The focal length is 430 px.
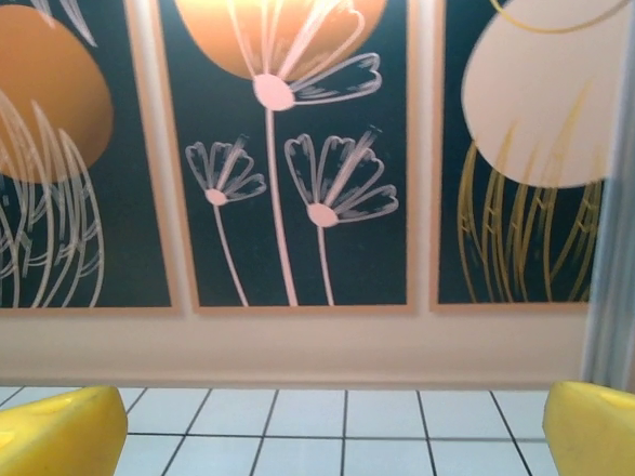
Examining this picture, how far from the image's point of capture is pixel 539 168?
0.544 m

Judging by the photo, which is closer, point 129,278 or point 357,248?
point 357,248

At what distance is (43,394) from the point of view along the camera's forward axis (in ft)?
2.082

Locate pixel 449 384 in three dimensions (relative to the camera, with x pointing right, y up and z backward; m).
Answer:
(0.194, -0.216, -0.618)

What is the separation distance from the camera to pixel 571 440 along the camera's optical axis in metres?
0.081

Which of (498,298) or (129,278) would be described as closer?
(498,298)

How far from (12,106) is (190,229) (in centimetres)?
29.4

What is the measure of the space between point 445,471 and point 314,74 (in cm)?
48.9

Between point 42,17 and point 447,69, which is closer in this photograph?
point 447,69

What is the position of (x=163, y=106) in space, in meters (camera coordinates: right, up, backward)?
(-0.204, 0.175, -0.574)

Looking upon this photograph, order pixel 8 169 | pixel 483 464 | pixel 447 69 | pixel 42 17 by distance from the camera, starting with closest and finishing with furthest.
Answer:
pixel 483 464, pixel 447 69, pixel 42 17, pixel 8 169

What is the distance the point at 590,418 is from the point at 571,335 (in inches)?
24.35

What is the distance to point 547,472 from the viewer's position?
1.456 feet

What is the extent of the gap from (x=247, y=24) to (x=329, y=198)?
9.46 inches

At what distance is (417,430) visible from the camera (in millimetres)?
516

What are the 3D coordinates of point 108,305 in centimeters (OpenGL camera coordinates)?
(-32.2, -10.4, -65.9)

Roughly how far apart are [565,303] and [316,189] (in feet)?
1.252

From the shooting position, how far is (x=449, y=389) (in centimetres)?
60.5

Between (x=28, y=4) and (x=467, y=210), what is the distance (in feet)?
2.062

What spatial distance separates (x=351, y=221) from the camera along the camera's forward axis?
0.587m

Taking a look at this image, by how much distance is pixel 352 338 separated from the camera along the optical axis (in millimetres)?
631

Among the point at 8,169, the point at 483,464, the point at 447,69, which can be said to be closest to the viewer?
the point at 483,464

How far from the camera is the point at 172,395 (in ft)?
2.019
